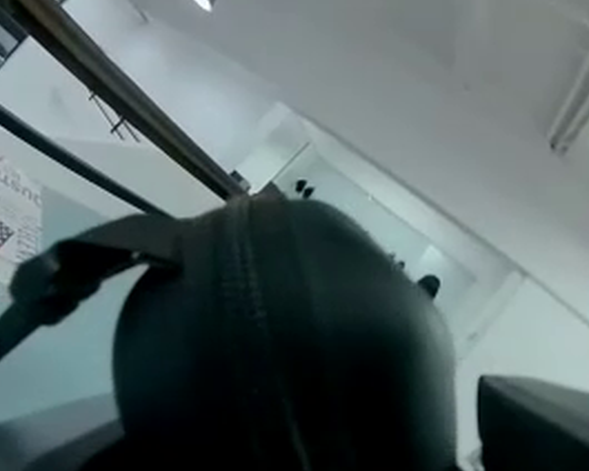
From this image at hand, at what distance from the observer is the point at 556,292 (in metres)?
2.52

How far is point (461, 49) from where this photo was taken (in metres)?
2.97

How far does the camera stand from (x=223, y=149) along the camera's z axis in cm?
461.4

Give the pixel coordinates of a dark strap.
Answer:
(38,294)

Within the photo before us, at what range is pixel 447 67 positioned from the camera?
11.258 feet

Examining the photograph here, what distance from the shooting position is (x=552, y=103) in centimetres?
257.3

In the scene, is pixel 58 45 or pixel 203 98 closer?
pixel 58 45

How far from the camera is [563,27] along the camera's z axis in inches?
73.93

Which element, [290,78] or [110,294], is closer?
[110,294]

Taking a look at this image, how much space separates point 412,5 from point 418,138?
149.3 cm

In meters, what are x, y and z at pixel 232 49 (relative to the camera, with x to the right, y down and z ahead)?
(-1.028, -2.846, 4.775)

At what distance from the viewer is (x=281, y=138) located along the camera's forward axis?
5.51 meters

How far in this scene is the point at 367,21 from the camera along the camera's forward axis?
376.8 centimetres

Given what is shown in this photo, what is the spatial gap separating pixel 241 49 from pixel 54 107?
165.08 inches

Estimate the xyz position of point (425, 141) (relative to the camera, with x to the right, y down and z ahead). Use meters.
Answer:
(1.417, -1.036, 3.372)

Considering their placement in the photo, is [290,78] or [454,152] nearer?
[454,152]

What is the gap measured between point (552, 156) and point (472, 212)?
111.5 centimetres

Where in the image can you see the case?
(272, 405)

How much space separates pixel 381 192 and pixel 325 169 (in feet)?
3.76
